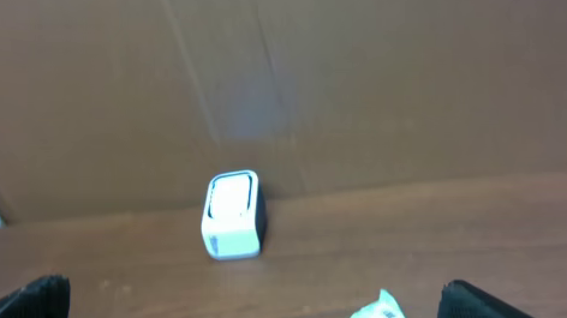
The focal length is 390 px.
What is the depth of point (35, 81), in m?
0.780
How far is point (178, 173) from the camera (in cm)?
79.3
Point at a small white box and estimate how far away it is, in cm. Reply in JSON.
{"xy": [236, 207], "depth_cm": 62.0}
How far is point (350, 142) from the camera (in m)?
0.655
